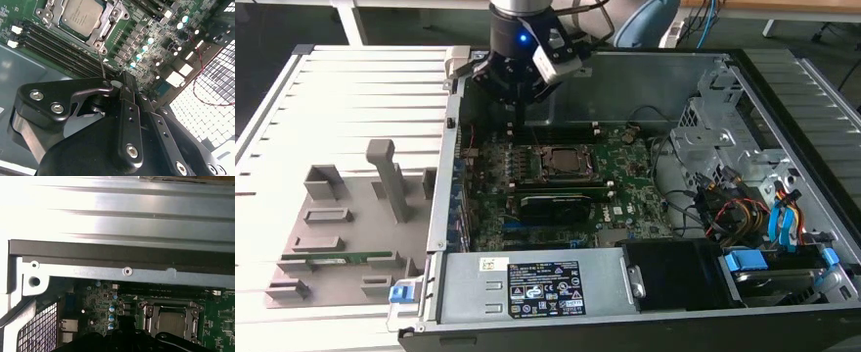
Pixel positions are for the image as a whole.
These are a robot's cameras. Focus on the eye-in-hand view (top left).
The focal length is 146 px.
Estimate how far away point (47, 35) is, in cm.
19.6
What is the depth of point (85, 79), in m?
0.102
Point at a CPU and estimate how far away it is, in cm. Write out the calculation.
Pixel: (83, 12)
Edge pixels: (66, 7), (97, 22)
Apparent size = √((97 − 66)² + (22 − 7)²) = 34 px
Actual size ≈ 4.1 cm
Distance from the camera = focal length × actual size / apparent size = 146 × 4.1 / 34 = 17.6 cm
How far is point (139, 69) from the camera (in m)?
0.228
